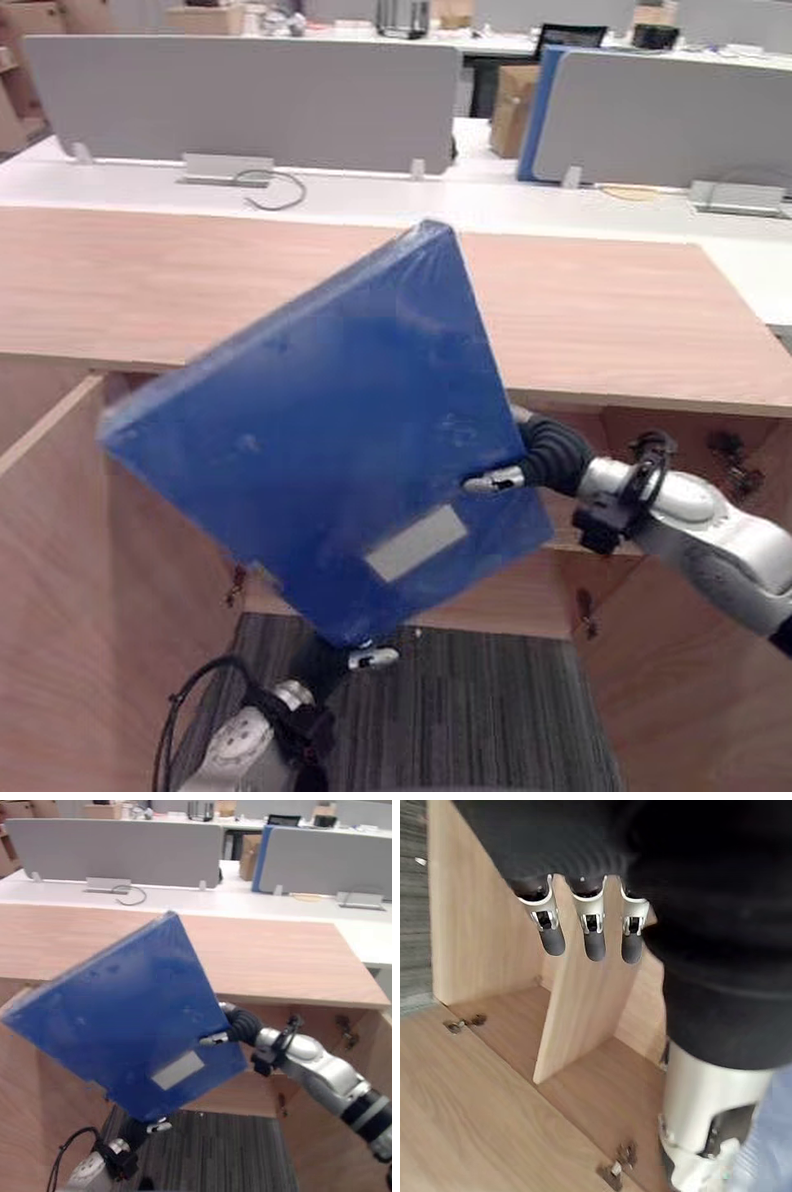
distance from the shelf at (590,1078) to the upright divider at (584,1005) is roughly 0.213 m
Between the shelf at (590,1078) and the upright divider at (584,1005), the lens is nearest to the upright divider.
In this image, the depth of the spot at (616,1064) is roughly 0.718 m.
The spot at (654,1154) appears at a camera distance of 0.514 m.
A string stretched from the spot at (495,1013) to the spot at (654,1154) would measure 0.579 m.
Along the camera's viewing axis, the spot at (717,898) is 0.068 m out.
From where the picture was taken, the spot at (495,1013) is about 0.784 m away.
